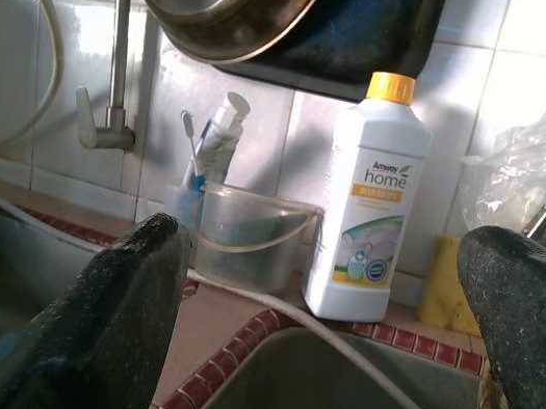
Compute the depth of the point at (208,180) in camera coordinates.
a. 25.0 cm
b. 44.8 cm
b. 44.8 cm
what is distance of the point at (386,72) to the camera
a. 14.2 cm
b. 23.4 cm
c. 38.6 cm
c. 38.6 cm
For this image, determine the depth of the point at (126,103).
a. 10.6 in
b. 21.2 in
b. 21.2 in
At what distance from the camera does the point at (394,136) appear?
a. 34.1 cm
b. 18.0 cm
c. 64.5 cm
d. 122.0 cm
a. 34.1 cm
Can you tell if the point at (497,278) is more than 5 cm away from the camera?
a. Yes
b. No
a. Yes
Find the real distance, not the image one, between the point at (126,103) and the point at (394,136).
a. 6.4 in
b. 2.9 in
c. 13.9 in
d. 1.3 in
c. 13.9 in
